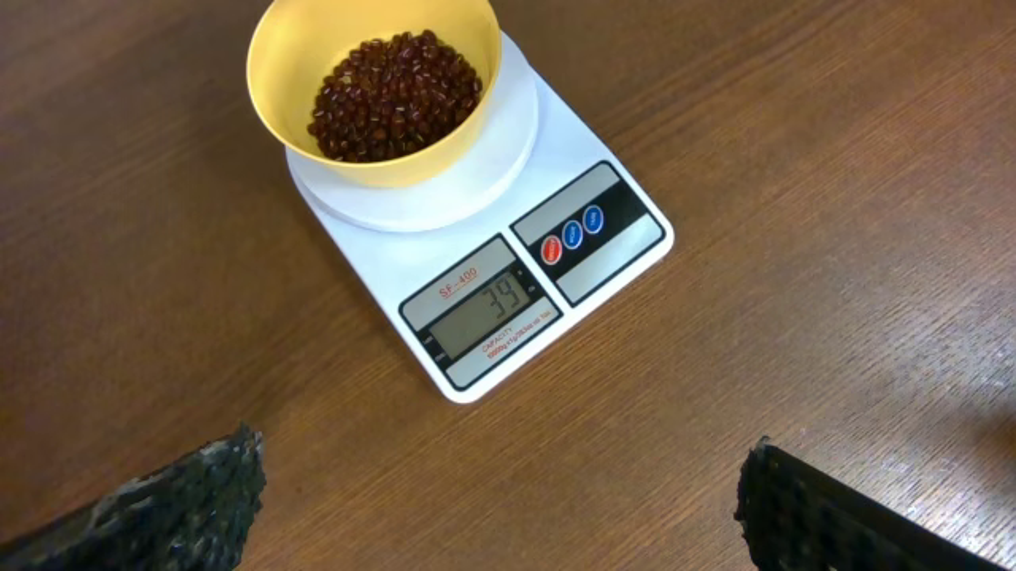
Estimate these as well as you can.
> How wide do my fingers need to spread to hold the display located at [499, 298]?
2.1 cm
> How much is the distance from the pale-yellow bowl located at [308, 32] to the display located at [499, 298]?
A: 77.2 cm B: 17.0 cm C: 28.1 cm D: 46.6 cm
B
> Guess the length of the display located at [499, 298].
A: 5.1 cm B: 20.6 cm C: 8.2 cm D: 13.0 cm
A
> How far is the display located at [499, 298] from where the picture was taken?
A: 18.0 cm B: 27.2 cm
B
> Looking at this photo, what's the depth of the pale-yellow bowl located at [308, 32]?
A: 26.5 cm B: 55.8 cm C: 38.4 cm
A
